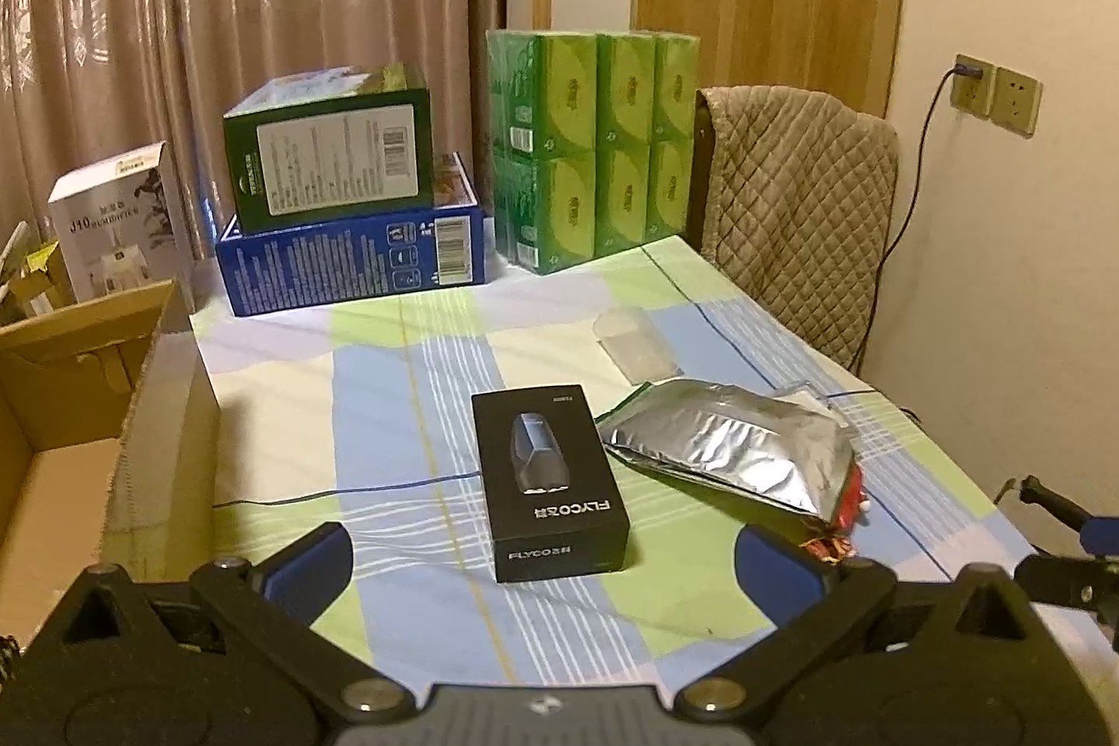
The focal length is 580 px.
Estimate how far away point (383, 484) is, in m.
0.391
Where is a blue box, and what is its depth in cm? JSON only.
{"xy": [411, 250], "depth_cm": 57.4}
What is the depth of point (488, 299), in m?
0.596
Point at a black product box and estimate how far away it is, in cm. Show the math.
Position in the image: (550, 493)
Opposite edges: (484, 491), (611, 473)
Span in pixels = √((611 − 484)² + (491 − 473)²) = 128 px
Real span ≈ 7.7 cm
Distance from the camera = focal length × real span / span in pixels = 580 × 7.7 / 128 = 34.9 cm
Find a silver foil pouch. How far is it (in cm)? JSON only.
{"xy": [785, 451], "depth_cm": 34.9}
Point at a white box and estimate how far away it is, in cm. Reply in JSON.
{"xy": [116, 211], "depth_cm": 45.5}
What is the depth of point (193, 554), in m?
0.290
